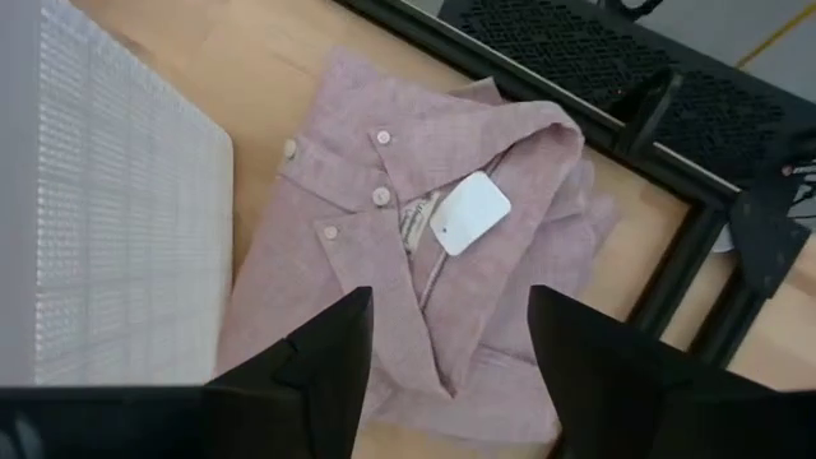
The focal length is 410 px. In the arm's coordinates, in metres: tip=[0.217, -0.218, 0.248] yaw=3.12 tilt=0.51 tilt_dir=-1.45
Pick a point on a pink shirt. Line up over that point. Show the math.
Pink shirt: at (420, 255)
Spot straight below the gripper: (445, 297)
Error right in the image ≈ -0.017 m
Error up in the image ≈ 0.028 m
Image right, in the arm's axes = (cos(yaw), sin(yaw)) = (cos(3.12), sin(3.12)) = (-1.000, 0.022)
Image up, in the arm's axes = (-sin(yaw), cos(yaw)) = (-0.022, -1.000)
Move = error right · image right + error up · image up = -0.017 · (-1.000, 0.022) + 0.028 · (-0.022, -1.000) = (0.016, -0.028) m
Goal = tip + move = (0.217, -0.218) + (0.016, -0.028) = (0.233, -0.246) m
Distance to move = √(0.016² + (-0.028)²) = 0.032 m
Lined up before moving (within 0.02 m)? 0.032 ≥ 0.02, so no
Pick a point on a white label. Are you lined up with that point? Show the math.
White label: at (469, 213)
Spot straight below the gripper: (445, 297)
Error right in the image ≈ 0.016 m
Error up in the image ≈ 0.052 m
Image right, in the arm's axes = (cos(yaw), sin(yaw)) = (cos(3.12), sin(3.12)) = (-1.000, 0.022)
Image up, in the arm's axes = (-sin(yaw), cos(yaw)) = (-0.022, -1.000)
Move = error right · image right + error up · image up = 0.016 · (-1.000, 0.022) + 0.052 · (-0.022, -1.000) = (-0.017, -0.052) m
Goal = tip + move = (0.217, -0.218) + (-0.017, -0.052) = (0.200, -0.270) m
Distance to move = √((-0.017)² + (-0.052)²) = 0.055 m
Lined up (within 0.02 m)? 0.055 ≥ 0.02, so no
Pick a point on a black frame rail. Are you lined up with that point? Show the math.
Black frame rail: at (597, 125)
Spot straight below the gripper: (445, 297)
Error right in the image ≈ 0.122 m
Error up in the image ≈ 0.134 m
Image right, in the arm's axes = (cos(yaw), sin(yaw)) = (cos(3.12), sin(3.12)) = (-1.000, 0.022)
Image up, in the arm's axes = (-sin(yaw), cos(yaw)) = (-0.022, -1.000)
Move = error right · image right + error up · image up = 0.122 · (-1.000, 0.022) + 0.134 · (-0.022, -1.000) = (-0.125, -0.131) m
Goal = tip + move = (0.217, -0.218) + (-0.125, -0.131) = (0.092, -0.349) m
Distance to move = √((-0.125)² + (-0.131)²) = 0.181 m
Lined up (within 0.02 m)? 0.181 ≥ 0.02, so no
